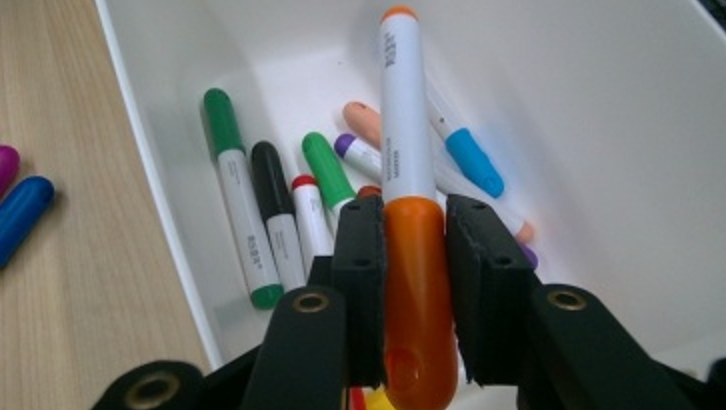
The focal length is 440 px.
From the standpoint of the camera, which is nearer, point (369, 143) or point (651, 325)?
point (651, 325)

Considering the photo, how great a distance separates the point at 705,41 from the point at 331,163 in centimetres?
17.2

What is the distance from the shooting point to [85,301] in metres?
0.221

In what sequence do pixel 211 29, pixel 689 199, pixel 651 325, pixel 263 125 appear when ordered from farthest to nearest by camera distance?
1. pixel 263 125
2. pixel 211 29
3. pixel 651 325
4. pixel 689 199

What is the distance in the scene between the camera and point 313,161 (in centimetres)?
24.8

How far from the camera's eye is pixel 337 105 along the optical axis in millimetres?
280

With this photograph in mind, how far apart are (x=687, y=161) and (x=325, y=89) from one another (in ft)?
0.659

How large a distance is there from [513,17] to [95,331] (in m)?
0.263

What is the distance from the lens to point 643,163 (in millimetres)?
183

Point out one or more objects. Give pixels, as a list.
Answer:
- orange-capped marker (409, 161)

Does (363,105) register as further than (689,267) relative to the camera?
Yes

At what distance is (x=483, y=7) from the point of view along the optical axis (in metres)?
0.237

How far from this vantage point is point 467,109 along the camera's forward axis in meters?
0.278

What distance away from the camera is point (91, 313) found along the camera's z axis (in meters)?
0.219

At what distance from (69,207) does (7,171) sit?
0.108ft

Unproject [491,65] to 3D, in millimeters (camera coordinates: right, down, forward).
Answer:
(74, -81, 248)

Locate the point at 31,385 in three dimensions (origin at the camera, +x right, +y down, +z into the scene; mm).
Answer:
(-152, 82, 204)

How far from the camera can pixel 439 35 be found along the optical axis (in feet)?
0.907
